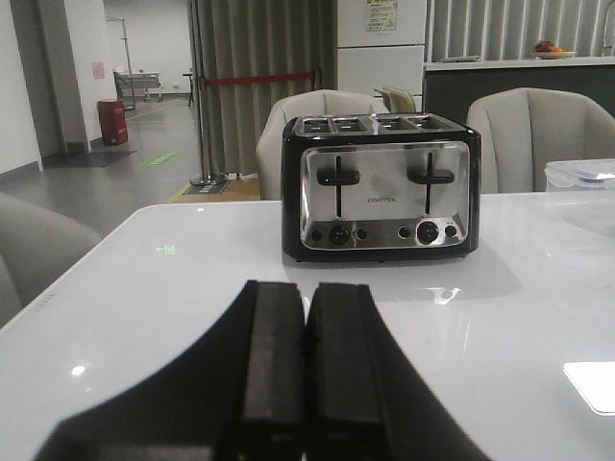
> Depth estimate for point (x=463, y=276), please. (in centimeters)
I'd estimate 60.0 cm.
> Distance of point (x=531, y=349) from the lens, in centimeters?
Estimated at 44.9 cm.
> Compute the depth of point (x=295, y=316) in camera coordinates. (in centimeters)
The depth is 10.3 cm.
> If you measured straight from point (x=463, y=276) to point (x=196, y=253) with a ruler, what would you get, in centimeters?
That's roughly 37.8 cm.
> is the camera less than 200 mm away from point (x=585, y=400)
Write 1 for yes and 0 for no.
0
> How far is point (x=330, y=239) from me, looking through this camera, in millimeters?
Estimated at 615 mm.
